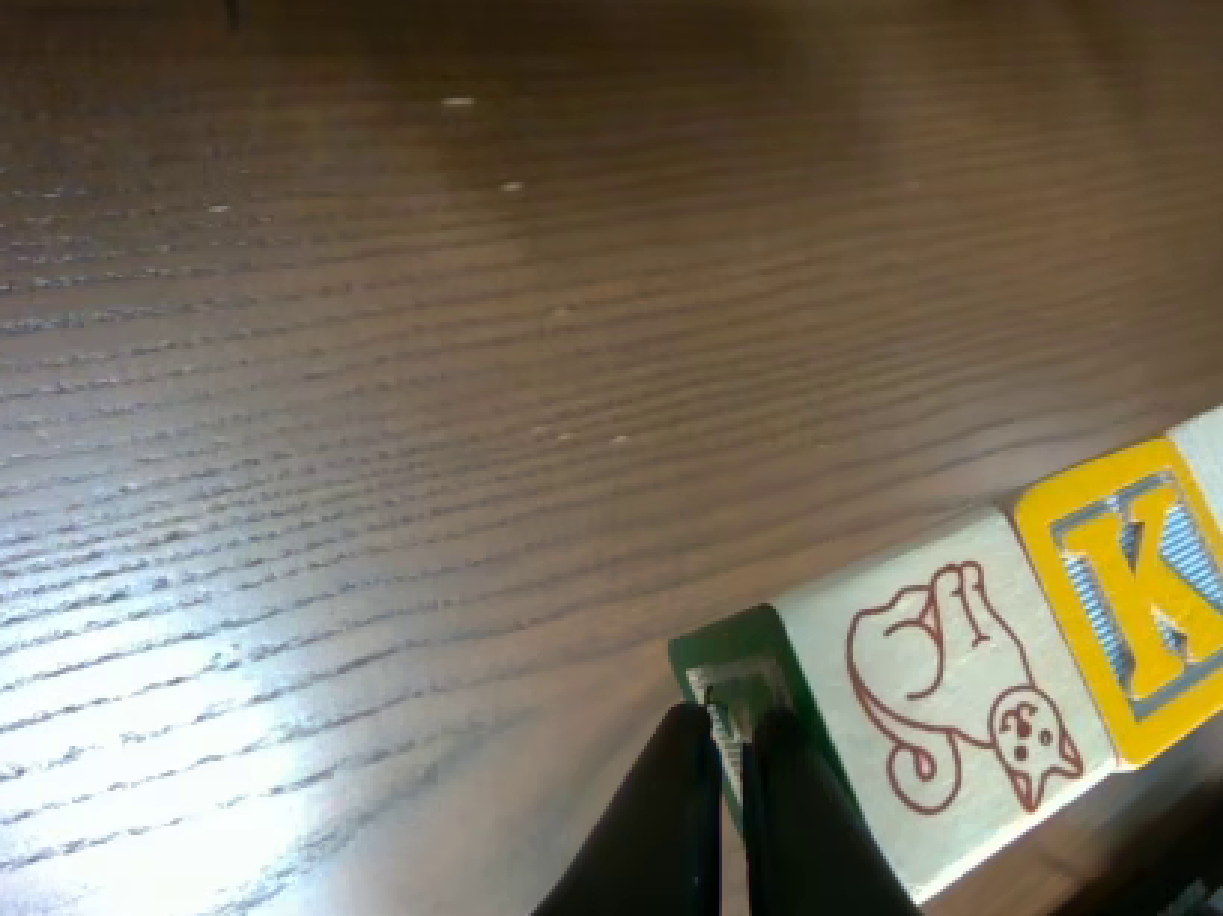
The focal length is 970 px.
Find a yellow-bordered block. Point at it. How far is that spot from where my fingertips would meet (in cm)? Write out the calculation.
Where the fingertips would meet: at (723, 757), depth ~ 9.5 cm
Yellow-bordered block: at (1149, 595), depth ~ 10.1 cm
Ahead = object depth - fingertip depth = 10.1 - 9.5 = 0.6 cm
Right of the fingertips ~ 4.5 cm
Down from the fingertips ~ -1.5 cm
Distance = sqrt(ahead**2 + right**2 + down**2) = sqrt(0.6**2 + 4.5**2 + (-1.5)**2) = 4.8 cm
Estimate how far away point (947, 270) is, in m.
0.26
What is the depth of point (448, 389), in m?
0.18
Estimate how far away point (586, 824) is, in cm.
22.6
